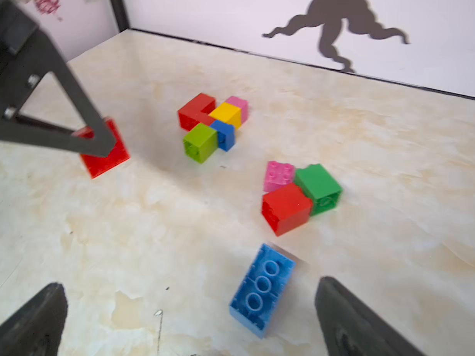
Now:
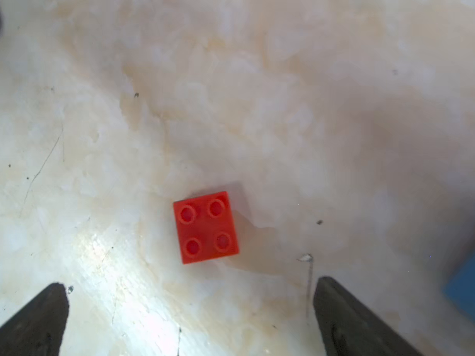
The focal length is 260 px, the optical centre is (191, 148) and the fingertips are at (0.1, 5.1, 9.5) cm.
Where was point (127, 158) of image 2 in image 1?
[58, 270]
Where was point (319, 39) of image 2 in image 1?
[170, 192]
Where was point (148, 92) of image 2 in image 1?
[78, 230]
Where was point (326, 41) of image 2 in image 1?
[174, 193]
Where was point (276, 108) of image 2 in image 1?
[147, 228]
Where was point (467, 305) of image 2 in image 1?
[231, 312]
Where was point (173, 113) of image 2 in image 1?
[90, 240]
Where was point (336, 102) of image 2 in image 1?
[177, 221]
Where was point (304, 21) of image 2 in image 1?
[163, 185]
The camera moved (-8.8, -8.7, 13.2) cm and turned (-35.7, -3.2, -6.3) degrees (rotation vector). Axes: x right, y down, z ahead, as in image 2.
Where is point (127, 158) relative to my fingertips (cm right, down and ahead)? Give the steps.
Match in image 1: (58, 270)
Lens distortion: small, but non-square pixels can throw off triangulation
Depth ≈ 17.5 cm
Right of the camera = (x − centre x) × depth ÷ focal length = (127 − 191) × 17.5 ÷ 260 = -4.3 cm
Down from the camera = (y − centre y) × depth ÷ focal length = (158 − 148) × 17.5 ÷ 260 = 0.7 cm
From the fingertips = (right, down, depth) − fingertips = (-4.3, 0.7, 17.5) − (0.1, 5.1, 9.5) = (-4.4, -4.4, 8.0) cm
Between the fingers? no
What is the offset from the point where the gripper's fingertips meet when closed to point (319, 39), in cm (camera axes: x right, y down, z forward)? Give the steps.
Match in image 1: (170, 192)
Lens distortion: small
With the camera's turn undone = (170, 192) rotated by (35.7, 3.2, 6.3) degrees = (188, 19)
Disparity in x = 188 − 319 = -131 px
Pixels from centre = 188 − 191 = -3 px
Depth = (focal length × move right − pixels from centre × move ahead) ÷ disparity = (260 × (-8.8) − (-3) × 13.2) ÷ (-131) = (-2288 − (-39.6)) ÷ (-131) = -2248.4 ÷ (-131) = 17.2 cm
Right of the camera ≈ 8.5 cm
Down from the camera ≈ -6.7 cm
From the fingertips = (right, down, depth) − fingertips = (8.5, -6.7, 17.2) − (0.1, 5.1, 9.5) = (8.4, -11.8, 7.7) cm
Between the fingers? no
